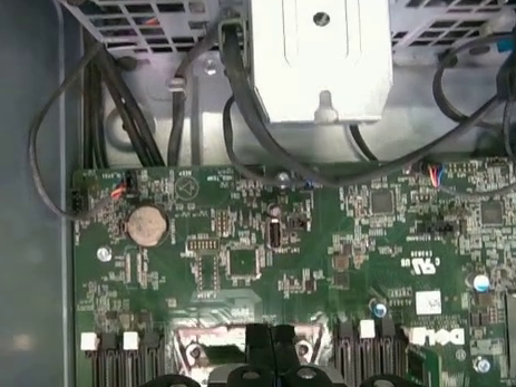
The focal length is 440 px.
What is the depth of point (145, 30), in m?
0.207
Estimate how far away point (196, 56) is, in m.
0.234
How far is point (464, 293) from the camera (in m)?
0.229
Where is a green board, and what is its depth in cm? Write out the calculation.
Pixel: (392, 254)
Opposite edges: (75, 295), (515, 302)
Span in pixels = sqrt((515 - 75)^2 + (302 - 295)^2) = 440 px
Physical span: about 22.7 cm
Depth = focal length * physical span / span in pixels = 440 * 22.7 / 440 = 22.7 cm
